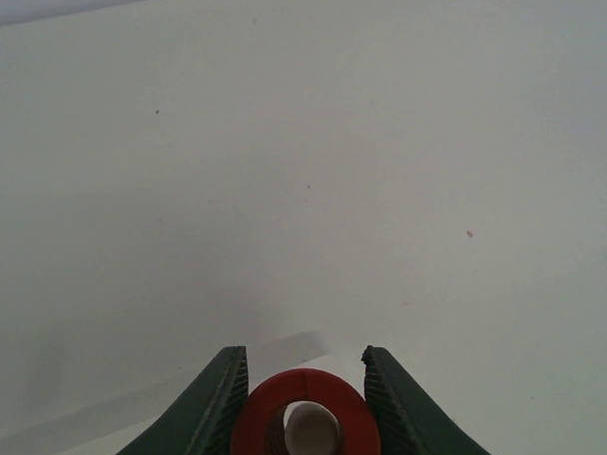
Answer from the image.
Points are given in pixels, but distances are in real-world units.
Tell me the distance between the spot at column 429, row 221 and the spot at column 40, row 285. No need to be exact.
My estimate is 184 millimetres.
Tell me the distance between the spot at column 177, row 267 and the spot at column 27, row 447. No need to be exact.
My estimate is 90 millimetres.
Tell me the distance between the spot at column 90, row 139 and the spot at column 447, row 397. No need to be exact.
My estimate is 212 millimetres.
What's the z-distance of the spot at column 40, row 285 from the camera? No need to be exact.
175 millimetres, roughly.
Say the depth of the spot at column 447, row 397. No need to be exact.
Approximately 161 millimetres.
Please report the distance between the lens and the spot at column 398, row 421. No need to be exact.
I'd say 65 millimetres.
Please determine whether the spot at column 90, row 139 is closer to the camera than the spot at column 27, row 447.
No.
